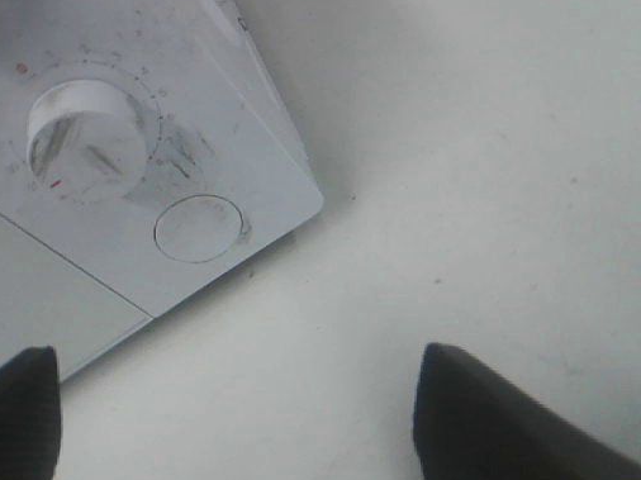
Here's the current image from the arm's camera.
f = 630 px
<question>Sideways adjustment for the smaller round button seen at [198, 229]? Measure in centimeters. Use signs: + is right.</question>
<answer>-1.2</answer>
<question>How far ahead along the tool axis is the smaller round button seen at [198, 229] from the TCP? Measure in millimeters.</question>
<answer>133</answer>
